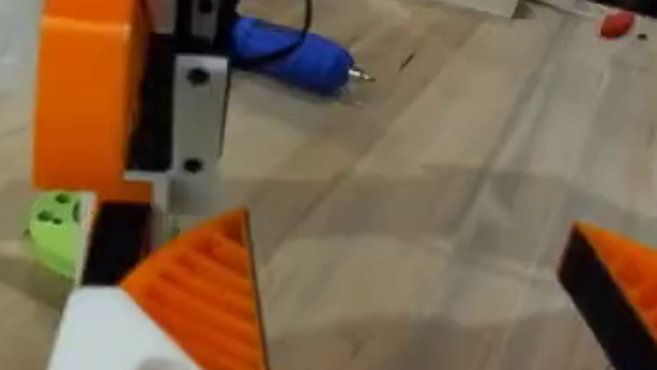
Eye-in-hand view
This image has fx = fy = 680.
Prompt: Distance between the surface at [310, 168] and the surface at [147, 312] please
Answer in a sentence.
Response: The distance of the surface at [310, 168] from the surface at [147, 312] is about 39.9 cm.

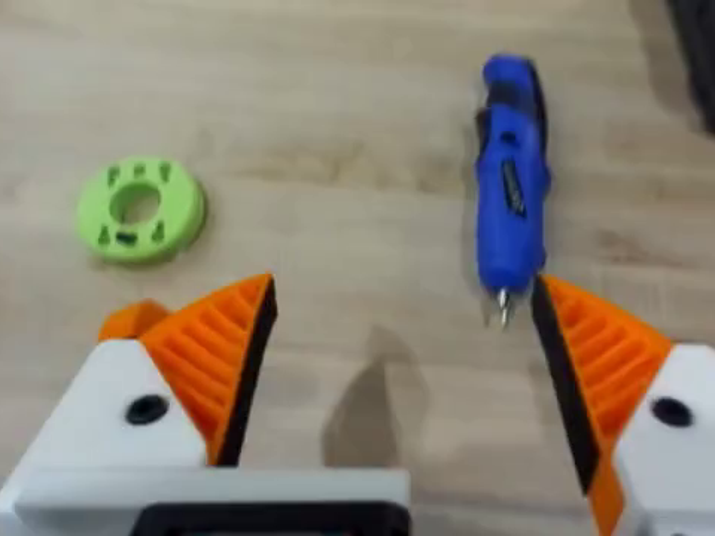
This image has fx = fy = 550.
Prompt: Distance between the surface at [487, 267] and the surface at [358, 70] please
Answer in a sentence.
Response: The distance of the surface at [487, 267] from the surface at [358, 70] is about 22.4 cm.

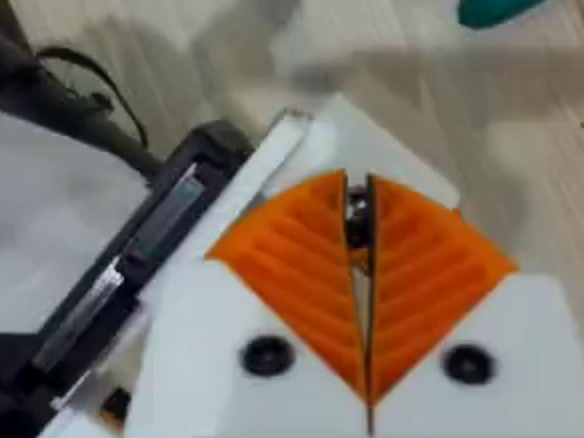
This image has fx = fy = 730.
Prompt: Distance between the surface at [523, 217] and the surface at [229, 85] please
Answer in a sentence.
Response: The distance of the surface at [523, 217] from the surface at [229, 85] is about 18.1 cm.

